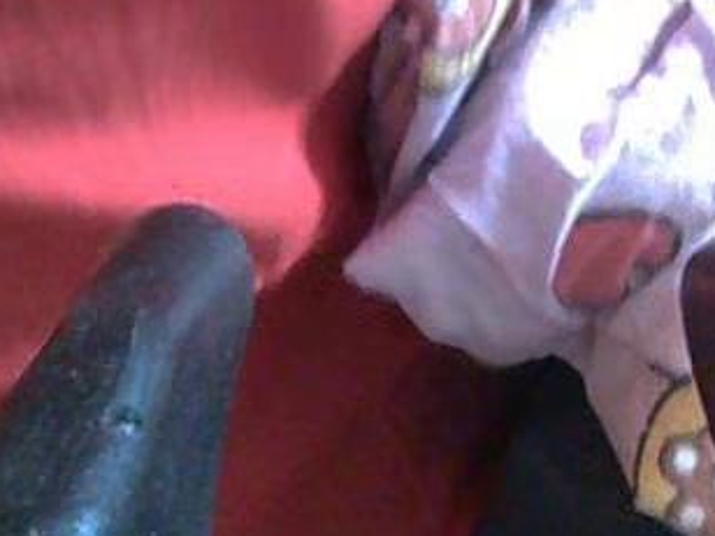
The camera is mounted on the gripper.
### Tell me the distance between the camera and point <165, 168>. Measure in cm.
It's 24.2 cm away.

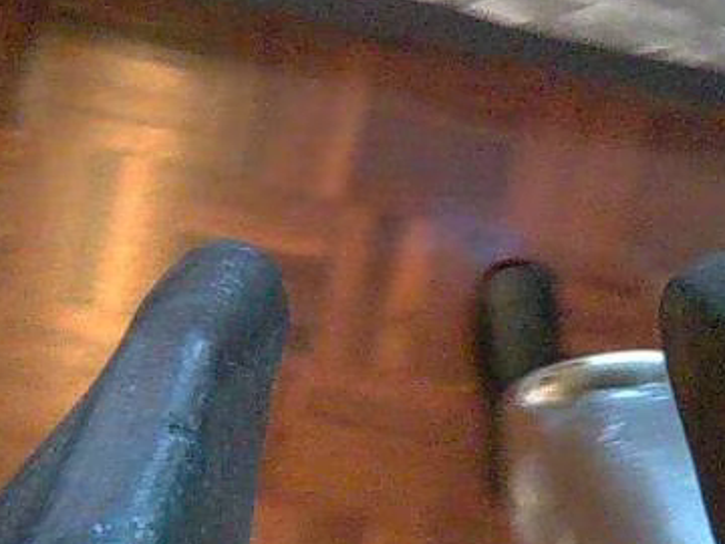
### Tell me the distance between the camera and point <353, 81>. Measure in cm.
It's 66.0 cm away.

